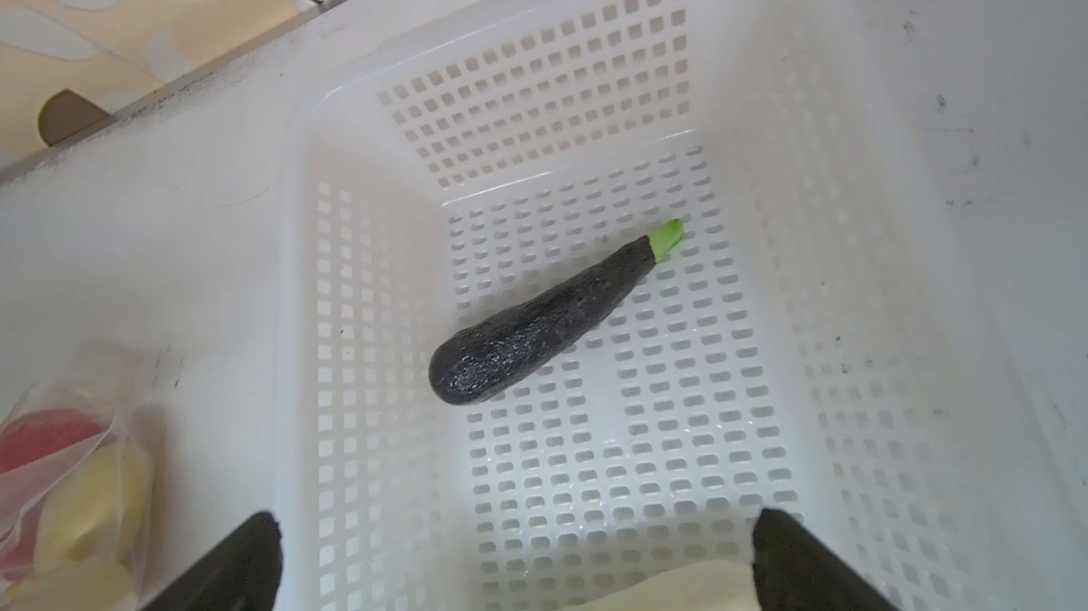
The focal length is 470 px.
Is the eggplant more than 43 millimetres in width?
a. Yes
b. No
Answer:
b
length the eggplant please
a. 636 millimetres
b. 61 millimetres
c. 133 millimetres
d. 291 millimetres
Answer:
c
At what distance from the camera does the white basket appear?
a. 239 millimetres
b. 166 millimetres
Answer:
a
Tell me the distance from the viewpoint to the eggplant.
a. 255 millimetres
b. 121 millimetres
c. 541 millimetres
Answer:
a
